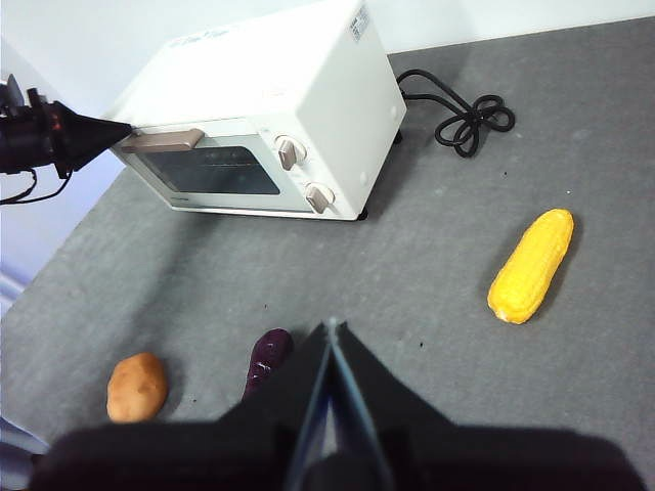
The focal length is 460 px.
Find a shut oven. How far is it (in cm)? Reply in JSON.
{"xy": [260, 113], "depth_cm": 46.4}
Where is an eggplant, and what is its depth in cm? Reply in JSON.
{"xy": [269, 359], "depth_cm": 48.7}
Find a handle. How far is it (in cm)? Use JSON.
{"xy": [164, 140], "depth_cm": 55.4}
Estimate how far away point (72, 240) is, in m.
0.90
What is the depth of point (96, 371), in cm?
64.5
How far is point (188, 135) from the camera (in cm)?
53.3
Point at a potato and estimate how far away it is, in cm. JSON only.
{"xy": [138, 389], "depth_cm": 52.5}
